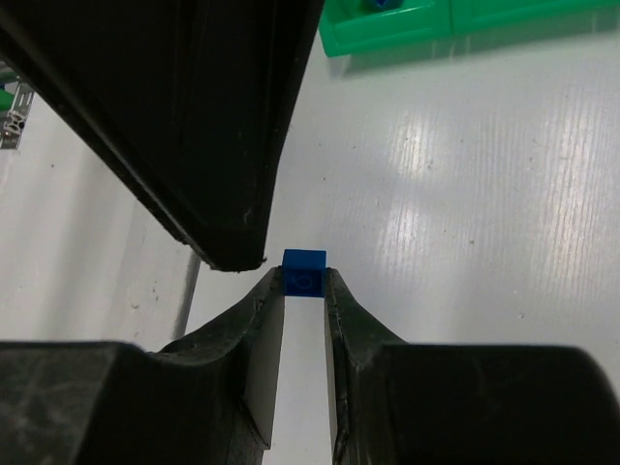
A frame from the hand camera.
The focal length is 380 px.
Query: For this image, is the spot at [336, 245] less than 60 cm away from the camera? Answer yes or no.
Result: Yes
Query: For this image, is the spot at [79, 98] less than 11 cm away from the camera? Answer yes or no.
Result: Yes
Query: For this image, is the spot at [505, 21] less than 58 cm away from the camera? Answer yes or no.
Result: Yes
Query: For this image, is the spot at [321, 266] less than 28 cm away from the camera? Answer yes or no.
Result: Yes
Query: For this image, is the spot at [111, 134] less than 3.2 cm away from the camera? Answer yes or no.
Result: No
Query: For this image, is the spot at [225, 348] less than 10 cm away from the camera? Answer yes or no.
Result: Yes
